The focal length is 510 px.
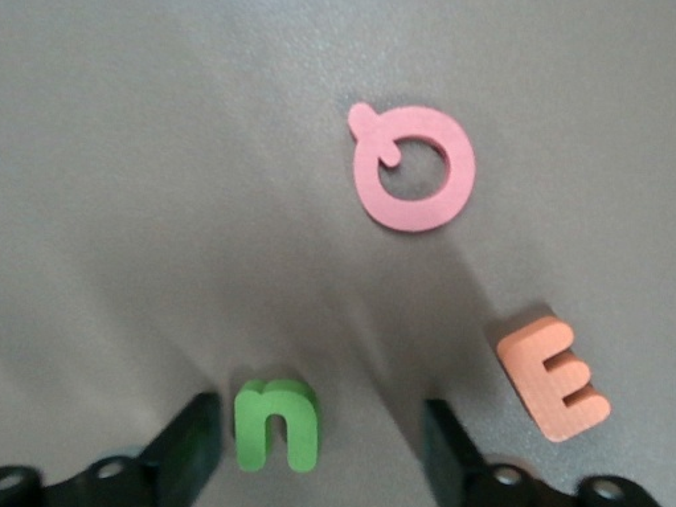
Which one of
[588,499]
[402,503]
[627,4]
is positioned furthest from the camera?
[402,503]

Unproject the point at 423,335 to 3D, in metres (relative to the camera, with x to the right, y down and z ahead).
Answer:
(0.025, 0.023, 0.147)

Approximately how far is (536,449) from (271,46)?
0.452 ft

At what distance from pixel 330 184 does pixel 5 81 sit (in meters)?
0.094

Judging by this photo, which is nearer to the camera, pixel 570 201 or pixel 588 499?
pixel 588 499

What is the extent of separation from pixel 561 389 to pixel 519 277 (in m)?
0.033

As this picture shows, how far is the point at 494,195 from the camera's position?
0.141m

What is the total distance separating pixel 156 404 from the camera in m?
0.153

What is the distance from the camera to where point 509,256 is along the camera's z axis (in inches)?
5.63

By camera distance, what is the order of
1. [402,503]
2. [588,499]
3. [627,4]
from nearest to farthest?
[588,499], [627,4], [402,503]

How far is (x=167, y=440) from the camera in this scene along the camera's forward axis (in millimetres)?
130

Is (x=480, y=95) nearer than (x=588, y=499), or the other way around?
(x=588, y=499)

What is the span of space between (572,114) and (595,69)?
0.044 feet

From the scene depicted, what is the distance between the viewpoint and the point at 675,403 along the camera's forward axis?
0.147 metres

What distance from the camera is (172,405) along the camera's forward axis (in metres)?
0.153

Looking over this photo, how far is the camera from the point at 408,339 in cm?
14.8

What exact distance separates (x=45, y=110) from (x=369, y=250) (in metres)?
0.098

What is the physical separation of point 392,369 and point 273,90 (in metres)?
0.086

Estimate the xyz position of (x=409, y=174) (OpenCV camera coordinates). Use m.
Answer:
(0.020, -0.022, 0.141)

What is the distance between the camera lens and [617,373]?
0.146 metres

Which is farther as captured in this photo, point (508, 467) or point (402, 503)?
point (402, 503)

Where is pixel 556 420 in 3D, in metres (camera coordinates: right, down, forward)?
(0.061, 0.046, 0.141)

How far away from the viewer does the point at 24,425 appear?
0.510 ft
